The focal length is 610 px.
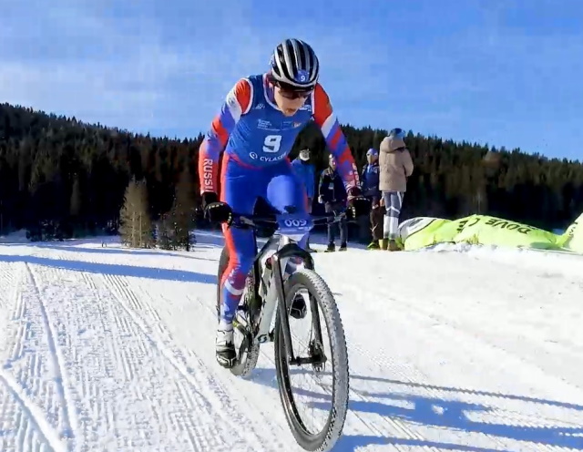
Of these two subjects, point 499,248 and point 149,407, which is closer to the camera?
point 149,407

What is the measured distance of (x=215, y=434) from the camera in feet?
10.8

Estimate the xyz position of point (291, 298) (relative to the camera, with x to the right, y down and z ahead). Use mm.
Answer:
(3, 412, 3490)

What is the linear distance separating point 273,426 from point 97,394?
1170 millimetres

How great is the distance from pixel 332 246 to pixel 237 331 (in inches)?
368

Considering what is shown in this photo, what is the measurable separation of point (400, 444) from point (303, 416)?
21.0 inches

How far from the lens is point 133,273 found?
348 inches

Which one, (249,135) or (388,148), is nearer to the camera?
(249,135)

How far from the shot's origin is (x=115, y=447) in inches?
122

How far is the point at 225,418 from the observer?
350cm

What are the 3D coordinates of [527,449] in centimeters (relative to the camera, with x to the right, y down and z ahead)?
(124, 118, 323)

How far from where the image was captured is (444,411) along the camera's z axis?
377 cm

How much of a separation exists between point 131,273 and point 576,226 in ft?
30.0

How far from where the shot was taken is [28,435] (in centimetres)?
314

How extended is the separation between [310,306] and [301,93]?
1.35m

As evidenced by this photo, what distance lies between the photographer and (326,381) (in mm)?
3324

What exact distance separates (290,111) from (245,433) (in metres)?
2.03

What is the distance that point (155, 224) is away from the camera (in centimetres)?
3703

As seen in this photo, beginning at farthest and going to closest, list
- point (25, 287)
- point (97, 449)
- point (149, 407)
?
point (25, 287) → point (149, 407) → point (97, 449)

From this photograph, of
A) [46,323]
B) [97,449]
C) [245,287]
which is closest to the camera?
[97,449]

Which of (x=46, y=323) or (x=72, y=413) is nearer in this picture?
(x=72, y=413)

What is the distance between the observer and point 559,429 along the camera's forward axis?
353 cm

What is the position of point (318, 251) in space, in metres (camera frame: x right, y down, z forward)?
(0.60, 0.56, 13.73)
